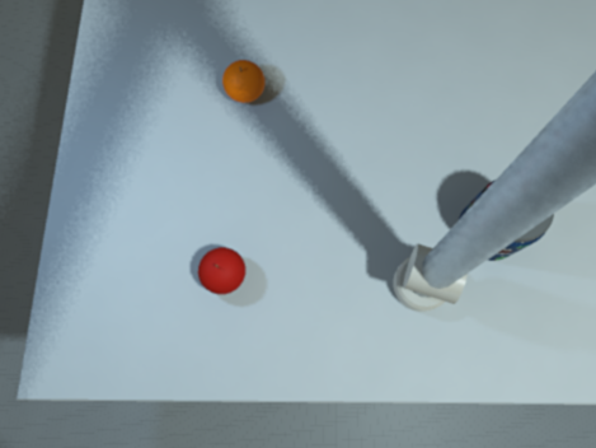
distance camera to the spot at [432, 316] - 0.691 m.
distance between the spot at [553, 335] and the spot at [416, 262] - 0.248 m.
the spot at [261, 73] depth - 0.741 m.
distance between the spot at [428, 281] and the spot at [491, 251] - 0.168 m.
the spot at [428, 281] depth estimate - 0.579 m.
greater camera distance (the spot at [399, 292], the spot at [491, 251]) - The spot at [399, 292].
